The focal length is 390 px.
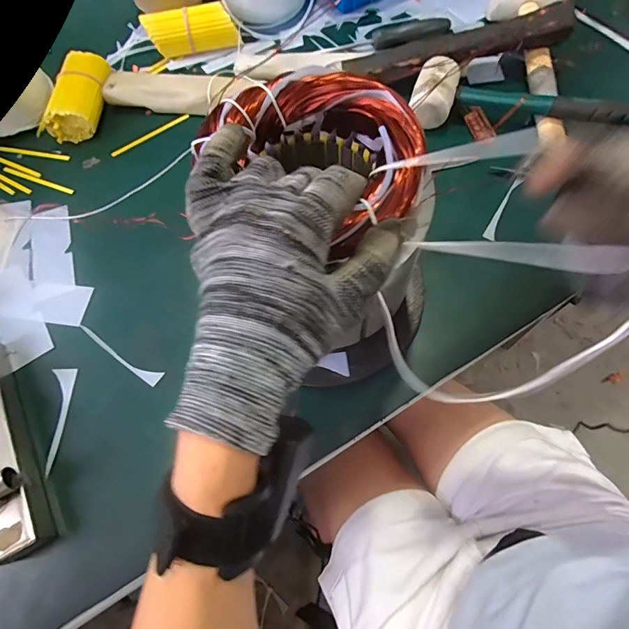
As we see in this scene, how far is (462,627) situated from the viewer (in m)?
0.336

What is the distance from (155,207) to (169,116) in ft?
0.481

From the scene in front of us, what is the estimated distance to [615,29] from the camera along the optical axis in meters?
0.507

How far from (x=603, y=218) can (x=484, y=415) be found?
460 mm

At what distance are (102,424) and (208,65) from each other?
48.0cm

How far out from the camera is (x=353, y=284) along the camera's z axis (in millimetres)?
187

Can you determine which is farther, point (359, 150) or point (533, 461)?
point (533, 461)

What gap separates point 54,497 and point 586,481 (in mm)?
538

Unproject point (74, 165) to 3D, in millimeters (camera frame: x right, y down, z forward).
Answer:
(-297, -184, 484)

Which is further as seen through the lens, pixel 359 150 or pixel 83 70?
pixel 83 70

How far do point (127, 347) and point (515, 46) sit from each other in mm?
553

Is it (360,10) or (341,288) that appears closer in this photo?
(341,288)

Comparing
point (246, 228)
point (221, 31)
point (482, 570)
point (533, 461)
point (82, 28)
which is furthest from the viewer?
point (82, 28)

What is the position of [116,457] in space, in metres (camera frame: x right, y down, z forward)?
(-0.176, 0.127, 0.349)

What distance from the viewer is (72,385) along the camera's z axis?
0.370m

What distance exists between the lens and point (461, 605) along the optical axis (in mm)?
356

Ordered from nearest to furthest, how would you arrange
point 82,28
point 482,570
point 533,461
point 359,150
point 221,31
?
point 359,150
point 482,570
point 533,461
point 221,31
point 82,28

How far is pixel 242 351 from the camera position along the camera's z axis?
6.66 inches

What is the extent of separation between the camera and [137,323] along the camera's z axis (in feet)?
1.301

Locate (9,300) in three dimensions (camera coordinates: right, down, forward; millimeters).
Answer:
(-321, -14, 411)

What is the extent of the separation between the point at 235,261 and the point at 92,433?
28.0 cm

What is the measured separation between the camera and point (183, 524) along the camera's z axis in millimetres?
163

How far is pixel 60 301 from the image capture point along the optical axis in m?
0.406
